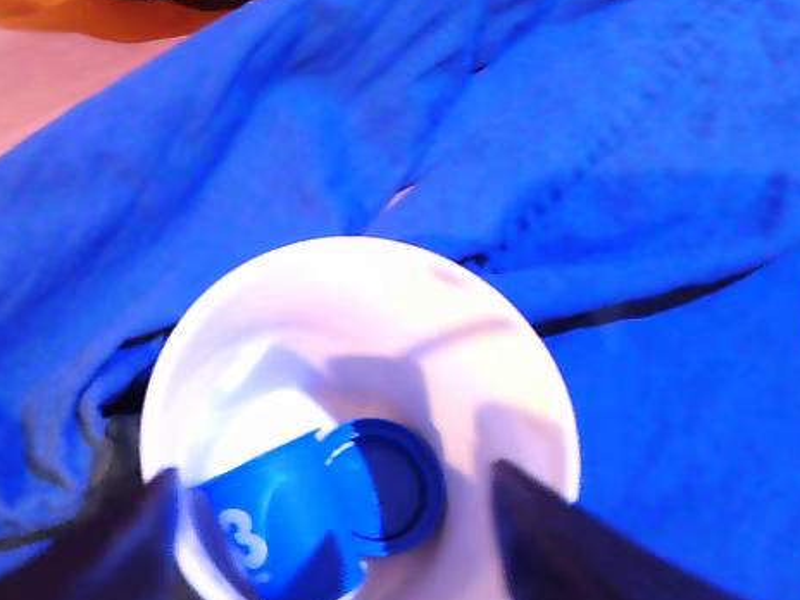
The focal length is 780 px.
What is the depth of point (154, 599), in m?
0.112
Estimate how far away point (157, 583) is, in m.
0.113
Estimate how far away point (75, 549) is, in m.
0.098
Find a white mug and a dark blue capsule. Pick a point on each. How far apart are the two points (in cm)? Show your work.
White mug: at (530, 412), depth ≈ 15.5 cm
Dark blue capsule: at (323, 507), depth ≈ 17.3 cm
Gap across the image ≈ 4.7 cm
Depth gap = 17.3 - 15.5 = 1.8 cm
Straight-line distance = √(gap across the image² + depth gap²) = √(4.7² + 1.8²) = 5.0 cm
